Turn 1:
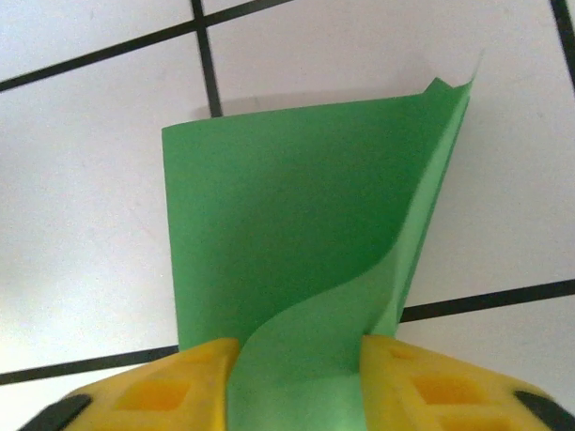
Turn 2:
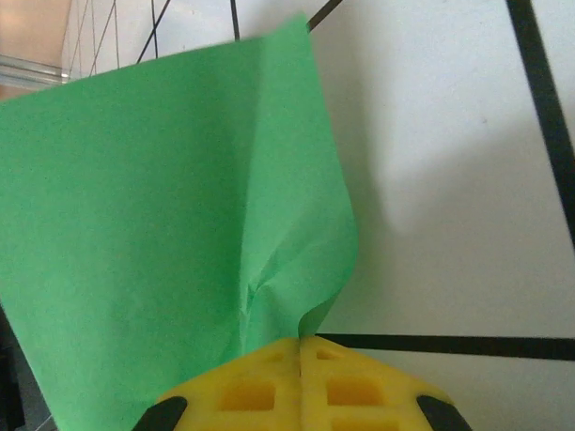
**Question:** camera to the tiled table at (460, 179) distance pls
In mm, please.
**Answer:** From where the picture was taken, the tiled table at (460, 179) is about 80mm away.

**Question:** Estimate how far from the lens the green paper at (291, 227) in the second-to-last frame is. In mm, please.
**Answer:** From where the picture was taken, the green paper at (291, 227) in the second-to-last frame is about 104mm away.

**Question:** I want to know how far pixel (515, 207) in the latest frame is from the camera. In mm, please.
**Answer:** The distance from the camera to pixel (515, 207) in the latest frame is 72mm.

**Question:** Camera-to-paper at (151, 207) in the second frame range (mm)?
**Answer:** From where the picture was taken, the paper at (151, 207) in the second frame is about 119mm away.

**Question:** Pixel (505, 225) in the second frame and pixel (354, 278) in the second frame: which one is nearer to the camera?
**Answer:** Of the two, pixel (505, 225) in the second frame and pixel (354, 278) in the second frame, the one nearest the camera is pixel (505, 225) in the second frame.

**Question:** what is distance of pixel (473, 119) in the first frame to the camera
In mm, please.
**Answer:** The camera sees pixel (473, 119) in the first frame at a depth of 101mm.

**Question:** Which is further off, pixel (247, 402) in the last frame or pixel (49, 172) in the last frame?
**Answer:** Of pixel (247, 402) in the last frame and pixel (49, 172) in the last frame, the camera is farther from pixel (49, 172) in the last frame.

